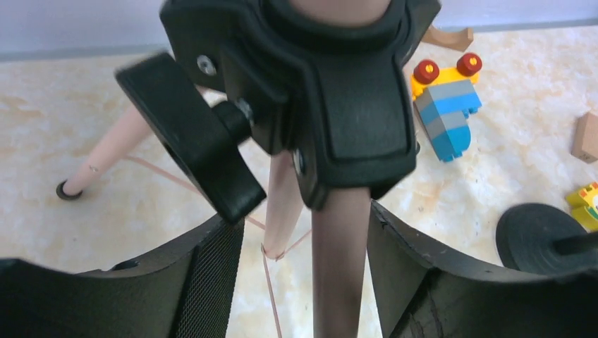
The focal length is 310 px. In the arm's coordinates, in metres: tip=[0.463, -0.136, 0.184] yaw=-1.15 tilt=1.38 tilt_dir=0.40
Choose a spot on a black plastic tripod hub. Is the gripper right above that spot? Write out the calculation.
Black plastic tripod hub: pixel (353, 105)
Going straight down, the gripper lands at: (304, 208)
Error right in the image ≈ 0.002 m
Error up in the image ≈ -0.006 m (as if seen from straight overhead; perspective puts the point's pixel above the landing spot)
Image right, in the arm's axes = (cos(yaw), sin(yaw)) = (cos(-1.15), sin(-1.15)) = (0.408, -0.913)
Image up, in the arm's axes = (-sin(yaw), cos(yaw)) = (0.913, 0.408)
Move = error right * image right + error up * image up = 0.002 * (0.408, -0.913) + (-0.006) * (0.913, 0.408) = (-0.005, -0.004) m
Target = tip + move = (0.463, -0.136) + (-0.005, -0.004) = (0.458, -0.140) m
Length of the move = sqrt((-0.005)^2 + (-0.004)^2) = 0.006 m
Lined up (within 0.02 m)? 0.006 < 0.02, so yes
